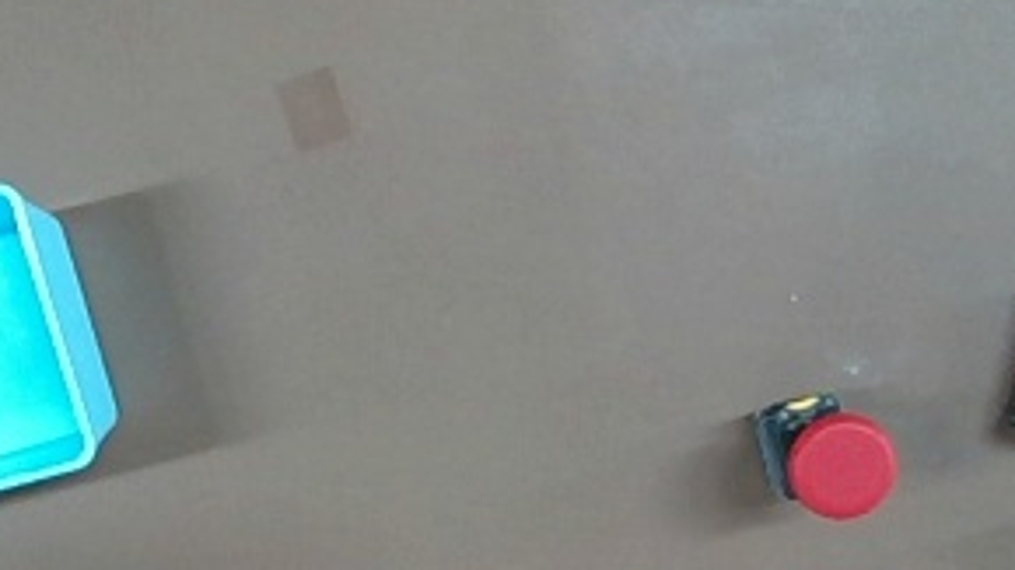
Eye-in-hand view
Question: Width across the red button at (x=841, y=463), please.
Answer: 39 mm

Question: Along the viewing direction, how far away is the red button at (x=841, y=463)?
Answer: 489 mm

